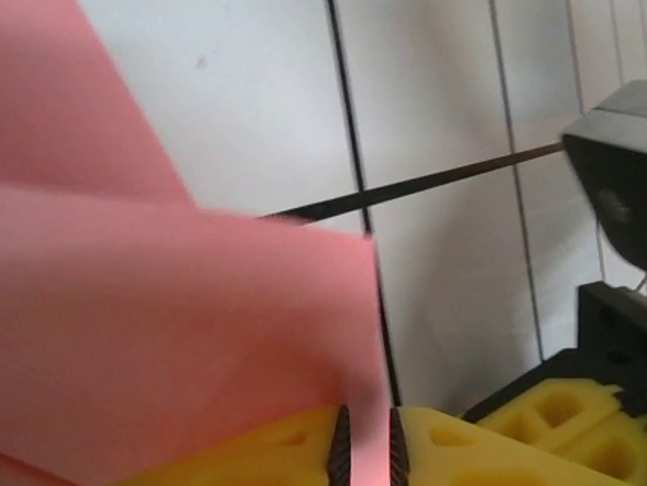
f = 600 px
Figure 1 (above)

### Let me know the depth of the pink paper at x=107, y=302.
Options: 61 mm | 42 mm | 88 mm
88 mm

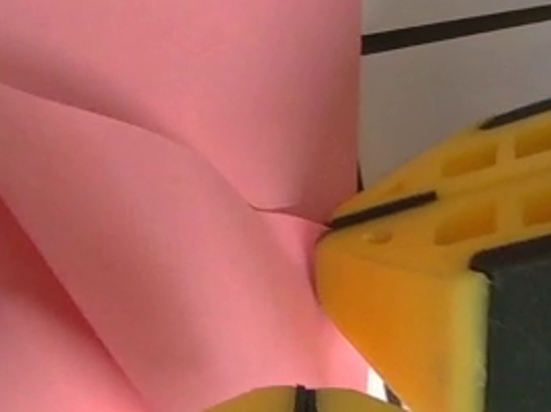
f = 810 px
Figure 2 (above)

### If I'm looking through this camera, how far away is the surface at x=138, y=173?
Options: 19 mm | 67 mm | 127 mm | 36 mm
127 mm

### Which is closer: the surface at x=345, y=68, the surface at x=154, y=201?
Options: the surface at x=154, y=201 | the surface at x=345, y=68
the surface at x=154, y=201

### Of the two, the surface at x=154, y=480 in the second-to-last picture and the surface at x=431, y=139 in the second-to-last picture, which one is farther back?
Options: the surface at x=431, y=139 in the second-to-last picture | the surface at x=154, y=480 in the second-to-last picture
the surface at x=431, y=139 in the second-to-last picture

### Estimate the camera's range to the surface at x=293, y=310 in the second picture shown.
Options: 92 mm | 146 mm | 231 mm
146 mm

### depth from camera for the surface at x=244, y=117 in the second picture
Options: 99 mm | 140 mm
140 mm

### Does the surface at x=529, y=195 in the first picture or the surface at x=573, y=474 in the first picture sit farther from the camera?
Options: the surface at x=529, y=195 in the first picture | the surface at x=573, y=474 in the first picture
the surface at x=529, y=195 in the first picture

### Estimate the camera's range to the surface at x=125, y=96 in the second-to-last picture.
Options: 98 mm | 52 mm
98 mm

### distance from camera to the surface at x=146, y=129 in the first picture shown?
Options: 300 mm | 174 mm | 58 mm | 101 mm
101 mm

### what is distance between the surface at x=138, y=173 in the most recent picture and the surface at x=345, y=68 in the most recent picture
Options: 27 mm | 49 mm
49 mm

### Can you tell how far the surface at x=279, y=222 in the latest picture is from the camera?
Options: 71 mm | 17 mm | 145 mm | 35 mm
145 mm

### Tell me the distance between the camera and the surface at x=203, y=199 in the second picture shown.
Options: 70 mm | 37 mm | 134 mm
134 mm

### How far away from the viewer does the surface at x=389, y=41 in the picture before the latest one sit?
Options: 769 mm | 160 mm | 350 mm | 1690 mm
160 mm

